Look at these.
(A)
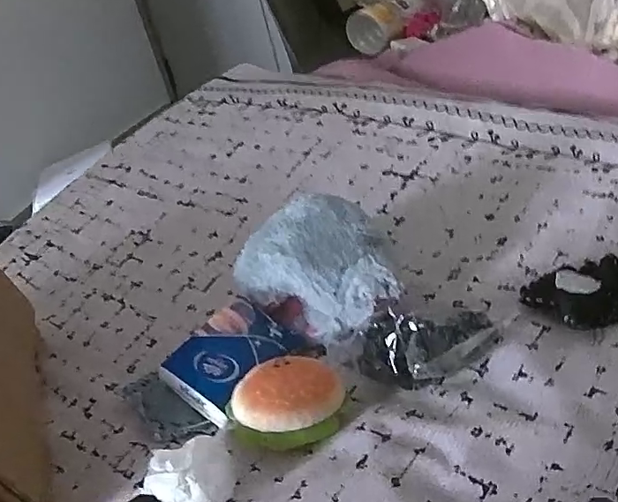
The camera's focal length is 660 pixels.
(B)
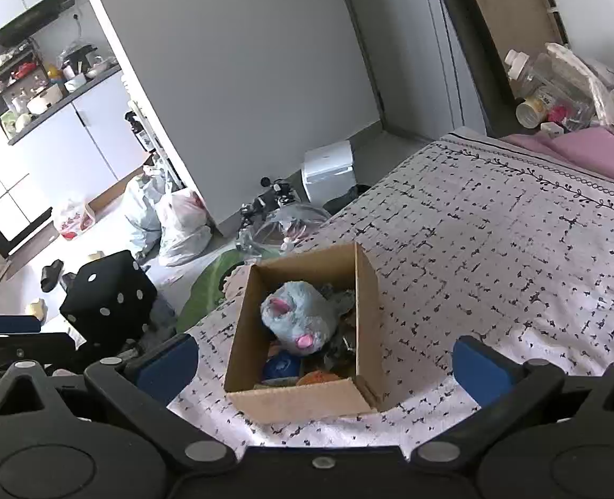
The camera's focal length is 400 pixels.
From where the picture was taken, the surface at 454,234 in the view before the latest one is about 17.7 in away.
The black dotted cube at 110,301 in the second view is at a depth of 48.9 in.
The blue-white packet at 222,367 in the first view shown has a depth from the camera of 14.5 in.
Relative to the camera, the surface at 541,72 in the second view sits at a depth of 26.7 in.
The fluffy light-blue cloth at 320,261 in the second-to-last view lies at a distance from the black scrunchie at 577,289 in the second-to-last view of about 5.8 in.
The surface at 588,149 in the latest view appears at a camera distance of 23.0 in.
